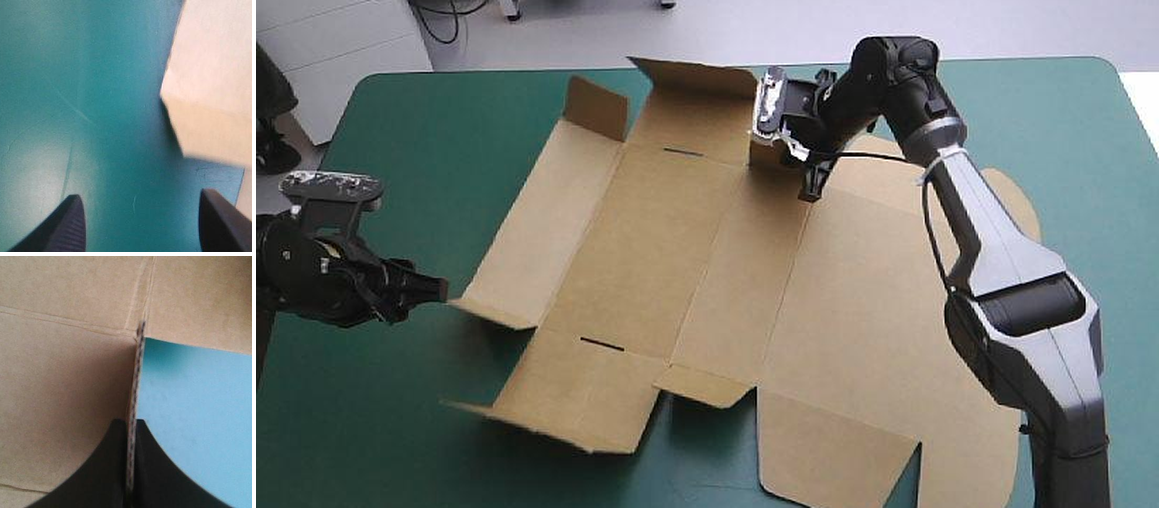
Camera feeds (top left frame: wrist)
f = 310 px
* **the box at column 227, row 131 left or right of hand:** right
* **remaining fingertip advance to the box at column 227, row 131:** 17 centimeters
